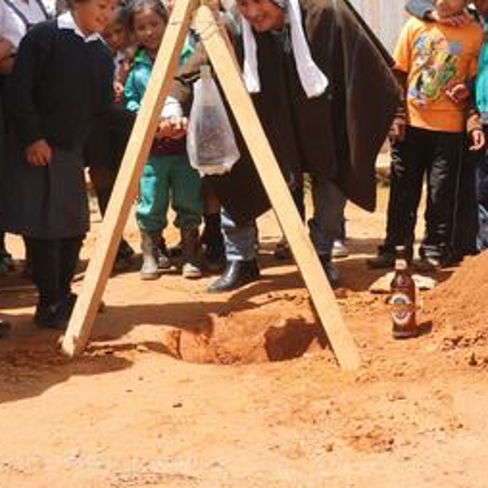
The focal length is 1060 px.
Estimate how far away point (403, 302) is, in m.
4.54
